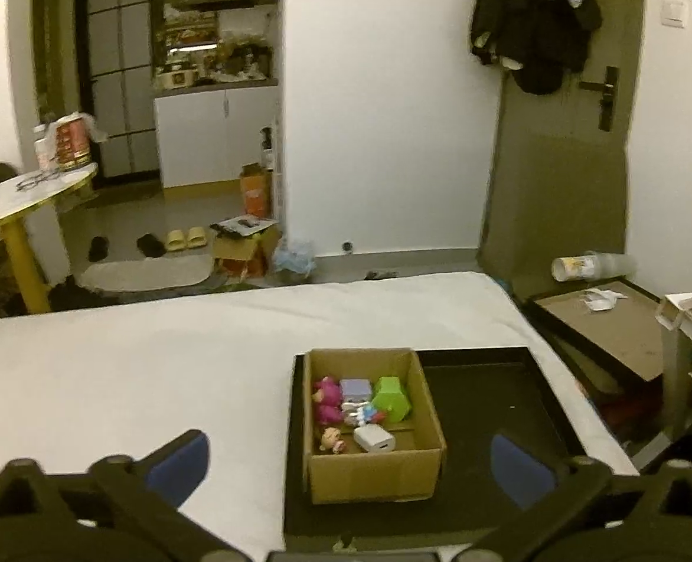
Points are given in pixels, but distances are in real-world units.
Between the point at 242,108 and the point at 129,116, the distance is 91 cm.
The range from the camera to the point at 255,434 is 55 cm.
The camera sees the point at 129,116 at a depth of 263 cm.
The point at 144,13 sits 229 cm from the camera.
